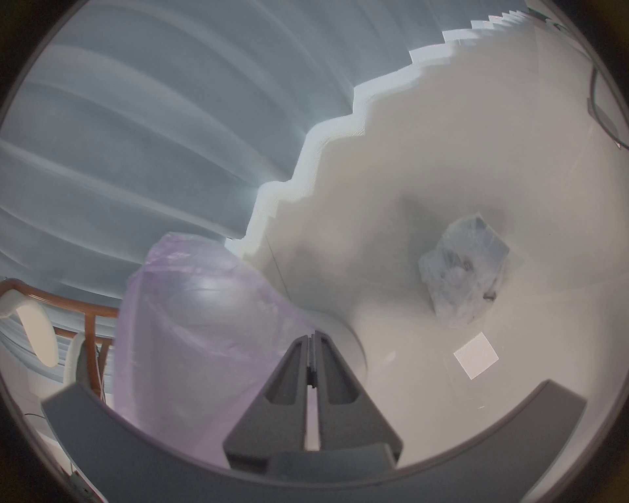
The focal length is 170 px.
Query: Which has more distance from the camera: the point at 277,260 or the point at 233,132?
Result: point at 277,260
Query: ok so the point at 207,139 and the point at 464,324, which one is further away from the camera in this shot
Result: point at 207,139
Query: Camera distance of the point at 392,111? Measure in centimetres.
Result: 28.8
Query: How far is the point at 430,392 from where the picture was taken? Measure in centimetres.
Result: 14.3
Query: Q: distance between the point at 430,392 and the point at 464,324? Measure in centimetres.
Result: 9.9
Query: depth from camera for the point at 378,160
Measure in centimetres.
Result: 28.4
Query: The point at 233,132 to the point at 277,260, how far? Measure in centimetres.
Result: 27.5
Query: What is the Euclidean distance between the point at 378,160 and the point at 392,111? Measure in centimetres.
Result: 14.8
